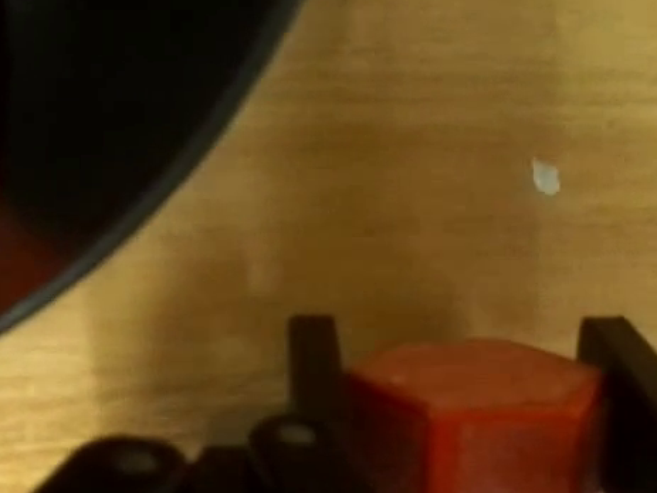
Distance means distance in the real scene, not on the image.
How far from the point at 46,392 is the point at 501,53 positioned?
0.319 ft

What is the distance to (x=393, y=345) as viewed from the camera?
16.8 centimetres

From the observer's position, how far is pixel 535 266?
0.183 meters

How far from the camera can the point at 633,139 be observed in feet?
0.590

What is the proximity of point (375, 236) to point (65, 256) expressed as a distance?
0.077m

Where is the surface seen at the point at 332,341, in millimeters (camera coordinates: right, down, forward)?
(1, 14, 154)

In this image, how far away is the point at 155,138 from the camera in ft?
0.378

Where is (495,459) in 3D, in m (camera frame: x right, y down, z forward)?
(0.023, 0.029, 0.141)

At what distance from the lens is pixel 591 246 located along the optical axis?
18.3 cm

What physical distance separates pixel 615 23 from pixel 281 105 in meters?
0.057

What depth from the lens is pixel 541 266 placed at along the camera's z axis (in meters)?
0.183

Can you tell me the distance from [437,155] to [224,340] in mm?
48

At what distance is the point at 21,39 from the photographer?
0.163m

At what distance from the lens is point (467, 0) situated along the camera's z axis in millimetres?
173

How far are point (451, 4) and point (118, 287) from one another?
73 millimetres

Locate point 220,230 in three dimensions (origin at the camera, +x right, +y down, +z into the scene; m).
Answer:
(-0.019, -0.003, 0.177)

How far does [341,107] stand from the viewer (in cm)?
17.5
